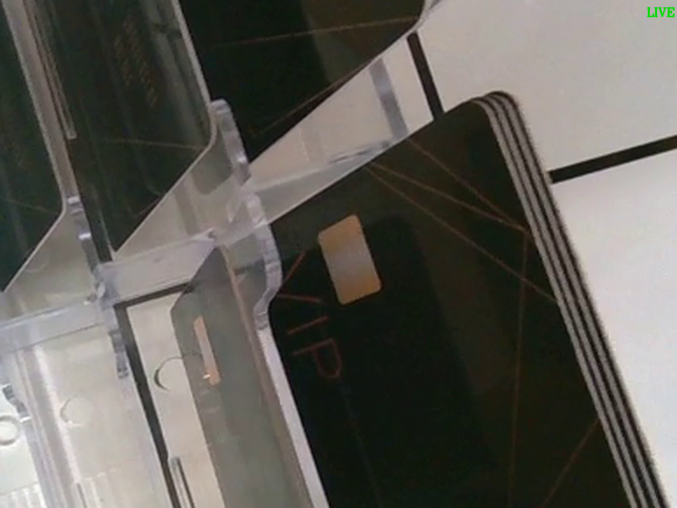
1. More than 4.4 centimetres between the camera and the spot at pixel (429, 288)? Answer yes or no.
yes
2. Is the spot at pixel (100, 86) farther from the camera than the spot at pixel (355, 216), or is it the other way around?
the spot at pixel (100, 86)
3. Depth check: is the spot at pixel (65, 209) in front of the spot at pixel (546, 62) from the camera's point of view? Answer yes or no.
yes
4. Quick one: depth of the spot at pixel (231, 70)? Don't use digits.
ten centimetres
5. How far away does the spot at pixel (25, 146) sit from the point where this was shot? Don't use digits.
twelve centimetres
